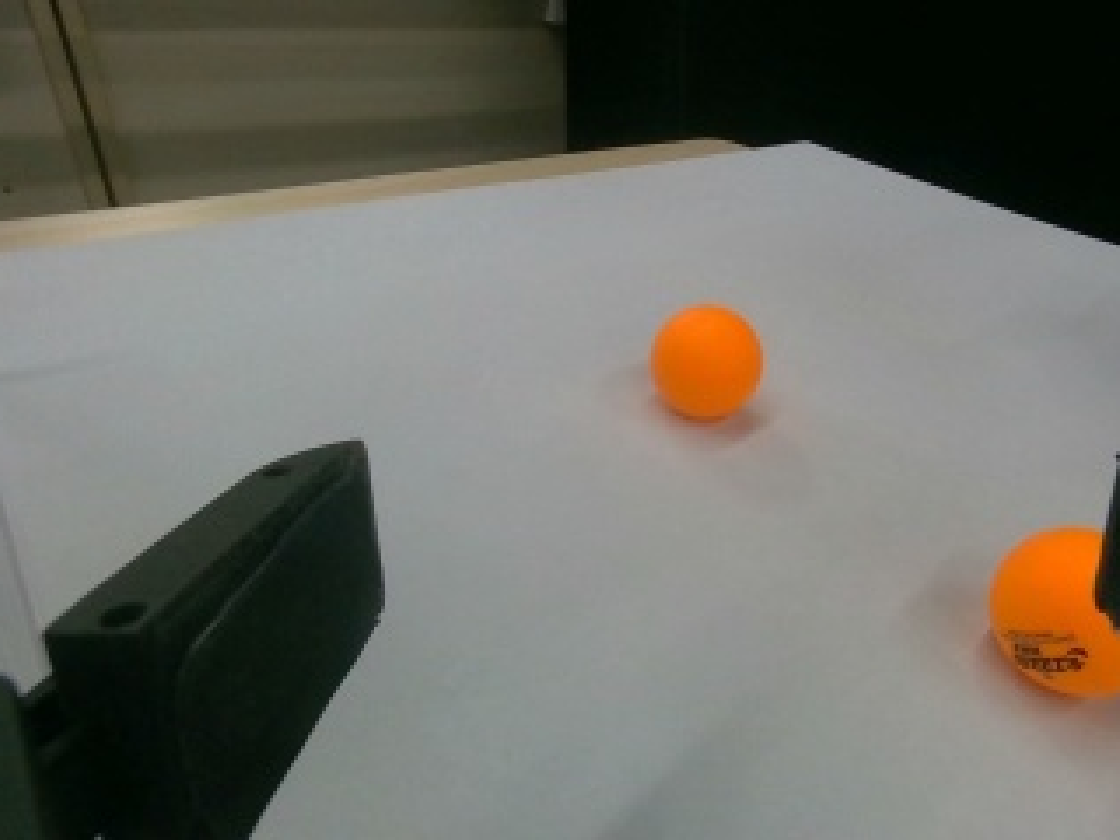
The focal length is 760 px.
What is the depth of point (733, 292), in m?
0.374
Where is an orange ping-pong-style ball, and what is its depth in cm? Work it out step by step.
Position in the image: (1062, 638)
Edges: (1030, 536), (1086, 694)
Span in the image = √((1086 - 1030)² + (694 - 536)²) = 168 px
Real span ≈ 3.7 cm
Distance from the camera = focal length · real span / span in the image = 760 · 3.7 / 168 = 16.7 cm
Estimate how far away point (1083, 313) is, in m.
0.400
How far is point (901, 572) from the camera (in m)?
0.220
